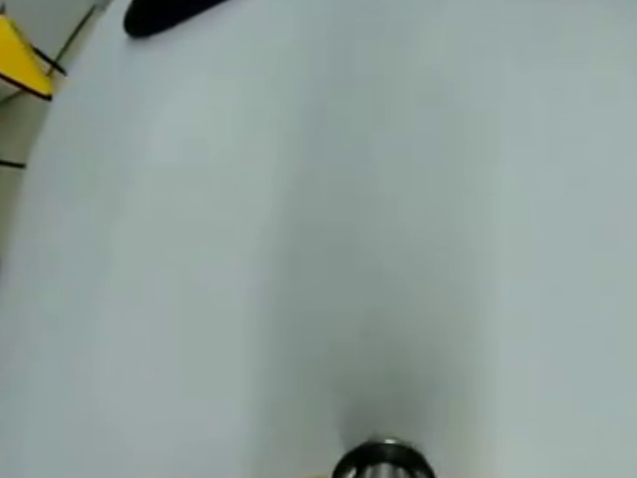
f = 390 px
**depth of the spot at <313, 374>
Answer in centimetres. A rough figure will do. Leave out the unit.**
14

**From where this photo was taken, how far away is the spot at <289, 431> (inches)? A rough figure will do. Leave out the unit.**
5

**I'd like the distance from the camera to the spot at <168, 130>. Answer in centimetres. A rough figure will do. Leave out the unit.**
20

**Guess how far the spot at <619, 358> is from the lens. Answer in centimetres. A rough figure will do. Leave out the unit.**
12

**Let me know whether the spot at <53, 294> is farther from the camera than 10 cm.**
yes

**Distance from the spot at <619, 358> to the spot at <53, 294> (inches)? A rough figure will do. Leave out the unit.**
11

